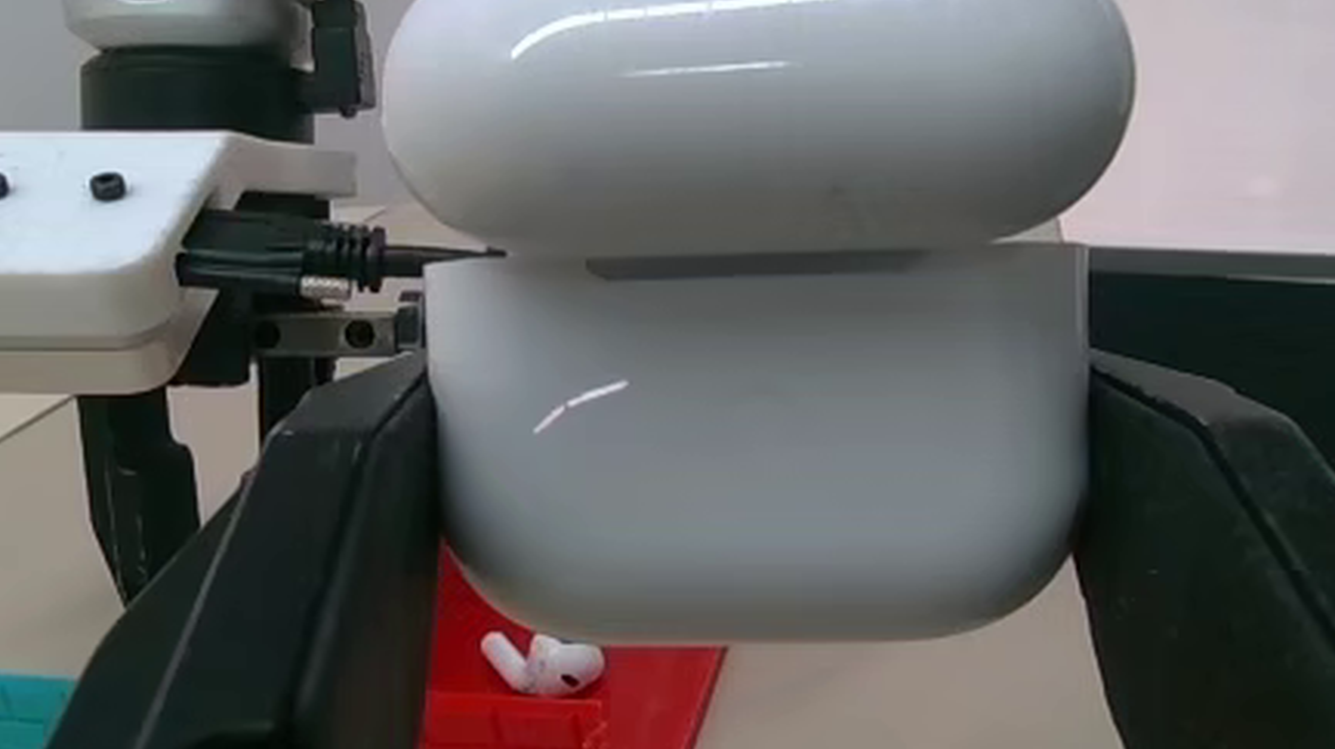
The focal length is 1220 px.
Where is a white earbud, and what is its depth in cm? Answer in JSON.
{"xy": [550, 670], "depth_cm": 24.8}
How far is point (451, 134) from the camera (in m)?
0.077
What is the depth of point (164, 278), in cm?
18.4
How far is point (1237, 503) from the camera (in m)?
0.069
